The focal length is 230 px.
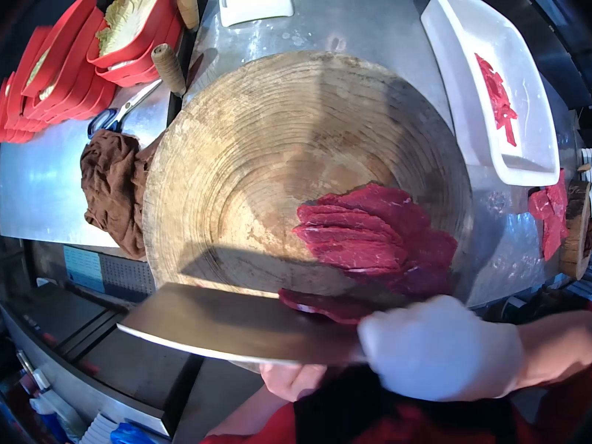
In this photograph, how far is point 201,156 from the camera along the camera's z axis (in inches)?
8.39

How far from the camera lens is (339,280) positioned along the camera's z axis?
9.46 inches

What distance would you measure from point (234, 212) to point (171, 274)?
4.23 inches

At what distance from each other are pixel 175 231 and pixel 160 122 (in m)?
0.197

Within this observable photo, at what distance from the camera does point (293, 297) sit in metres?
0.227

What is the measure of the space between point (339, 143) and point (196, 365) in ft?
3.383

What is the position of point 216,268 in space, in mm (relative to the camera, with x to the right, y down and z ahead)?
(-85, 50, 232)

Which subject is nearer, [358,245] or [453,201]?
[358,245]

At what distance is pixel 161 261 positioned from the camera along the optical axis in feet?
0.738

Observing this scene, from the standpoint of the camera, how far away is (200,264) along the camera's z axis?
0.230m

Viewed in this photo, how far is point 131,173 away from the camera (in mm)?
282

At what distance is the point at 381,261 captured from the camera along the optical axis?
21.5 centimetres

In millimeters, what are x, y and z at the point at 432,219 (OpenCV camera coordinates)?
(162, -4, 237)

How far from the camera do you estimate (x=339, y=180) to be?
226mm

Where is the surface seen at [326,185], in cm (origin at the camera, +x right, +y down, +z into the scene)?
(3.1, -3.7, 22.6)

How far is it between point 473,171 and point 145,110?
0.608 m

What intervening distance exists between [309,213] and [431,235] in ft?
0.487

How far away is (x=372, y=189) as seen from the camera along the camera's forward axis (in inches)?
8.51

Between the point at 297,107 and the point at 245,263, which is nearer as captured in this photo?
the point at 297,107

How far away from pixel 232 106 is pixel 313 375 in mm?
264
